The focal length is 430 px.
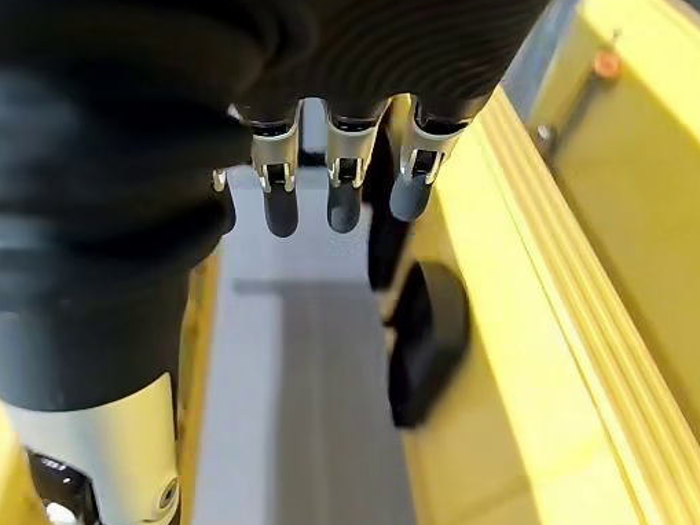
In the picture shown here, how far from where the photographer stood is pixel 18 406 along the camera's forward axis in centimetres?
6.3

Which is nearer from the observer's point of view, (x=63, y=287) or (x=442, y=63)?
(x=63, y=287)

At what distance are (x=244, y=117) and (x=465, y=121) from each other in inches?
2.51

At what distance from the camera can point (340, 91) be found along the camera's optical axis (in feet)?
0.292

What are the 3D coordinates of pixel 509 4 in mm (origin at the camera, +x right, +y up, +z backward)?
(25, 40, -75)

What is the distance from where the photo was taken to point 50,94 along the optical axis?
4.3 cm

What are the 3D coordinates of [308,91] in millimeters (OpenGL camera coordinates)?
(-8, 33, -88)

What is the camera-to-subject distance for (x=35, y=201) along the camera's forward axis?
47 millimetres

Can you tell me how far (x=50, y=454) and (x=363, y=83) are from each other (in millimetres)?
89

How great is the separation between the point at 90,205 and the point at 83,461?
0.049 meters

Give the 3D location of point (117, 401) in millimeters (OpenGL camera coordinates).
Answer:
(-39, -23, -68)

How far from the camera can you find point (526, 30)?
84 millimetres

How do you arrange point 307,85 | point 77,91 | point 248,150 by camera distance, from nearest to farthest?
point 77,91 → point 248,150 → point 307,85

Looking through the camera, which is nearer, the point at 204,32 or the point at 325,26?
the point at 204,32

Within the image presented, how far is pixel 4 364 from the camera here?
58 millimetres

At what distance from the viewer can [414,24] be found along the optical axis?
75 millimetres

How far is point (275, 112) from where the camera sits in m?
0.123

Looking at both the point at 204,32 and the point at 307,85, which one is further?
the point at 307,85

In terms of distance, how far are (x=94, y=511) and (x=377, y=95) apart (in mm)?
100

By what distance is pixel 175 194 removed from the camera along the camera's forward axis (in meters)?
0.058

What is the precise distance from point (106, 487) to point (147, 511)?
13 millimetres

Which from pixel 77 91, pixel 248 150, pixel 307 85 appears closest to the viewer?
pixel 77 91

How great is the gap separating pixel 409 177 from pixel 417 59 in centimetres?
9.3
